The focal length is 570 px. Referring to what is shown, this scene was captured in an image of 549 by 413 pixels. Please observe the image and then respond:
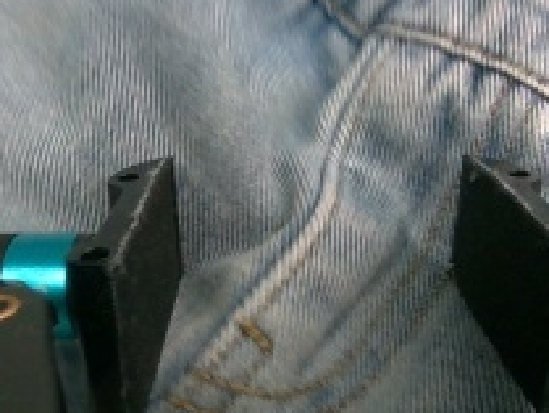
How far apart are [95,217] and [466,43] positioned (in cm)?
8.9

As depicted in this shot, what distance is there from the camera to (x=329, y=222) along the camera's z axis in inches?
4.73

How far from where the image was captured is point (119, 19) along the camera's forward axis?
0.440 feet

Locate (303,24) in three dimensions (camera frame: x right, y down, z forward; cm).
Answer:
(0.7, -4.4, 14.0)

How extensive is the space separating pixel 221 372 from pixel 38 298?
0.147ft

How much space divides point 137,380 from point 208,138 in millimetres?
61

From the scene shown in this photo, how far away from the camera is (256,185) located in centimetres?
12.4

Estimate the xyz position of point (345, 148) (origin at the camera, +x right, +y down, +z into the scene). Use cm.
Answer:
(1.6, -1.3, 12.9)

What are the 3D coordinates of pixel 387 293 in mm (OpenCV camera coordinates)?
(23, 18, 118)

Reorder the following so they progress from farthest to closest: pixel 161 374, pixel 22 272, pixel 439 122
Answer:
1. pixel 439 122
2. pixel 161 374
3. pixel 22 272

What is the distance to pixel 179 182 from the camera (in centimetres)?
12.4

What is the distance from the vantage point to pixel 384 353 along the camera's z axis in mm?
113

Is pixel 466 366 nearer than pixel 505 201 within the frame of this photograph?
No

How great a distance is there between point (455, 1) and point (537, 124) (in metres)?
0.034

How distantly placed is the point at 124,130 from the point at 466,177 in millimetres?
73

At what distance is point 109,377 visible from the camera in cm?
7.6

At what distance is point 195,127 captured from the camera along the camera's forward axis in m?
0.127

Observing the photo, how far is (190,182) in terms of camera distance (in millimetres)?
124

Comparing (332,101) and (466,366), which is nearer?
(466,366)

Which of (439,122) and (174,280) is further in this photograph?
(439,122)

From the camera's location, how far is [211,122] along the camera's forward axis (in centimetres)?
12.7

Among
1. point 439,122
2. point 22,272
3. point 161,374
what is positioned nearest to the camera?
point 22,272
